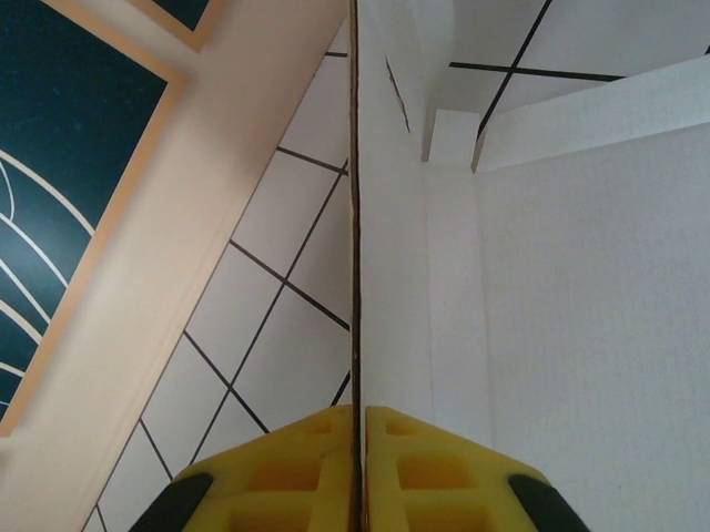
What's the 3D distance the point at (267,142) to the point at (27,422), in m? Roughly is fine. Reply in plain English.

The straight-line distance between the point at (267,142) and the point at (27,422) is 0.32 metres.

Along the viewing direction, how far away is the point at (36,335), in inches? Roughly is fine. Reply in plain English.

In this image, the depth of the point at (36,335) is roughly 14 inches.

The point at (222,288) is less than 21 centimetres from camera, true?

No

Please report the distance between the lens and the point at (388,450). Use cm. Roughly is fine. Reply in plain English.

The camera is separated from the point at (388,450) by 7 centimetres.

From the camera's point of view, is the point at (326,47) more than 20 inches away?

No

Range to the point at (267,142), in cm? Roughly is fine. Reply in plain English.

The point at (267,142) has a depth from the camera of 41 centimetres.

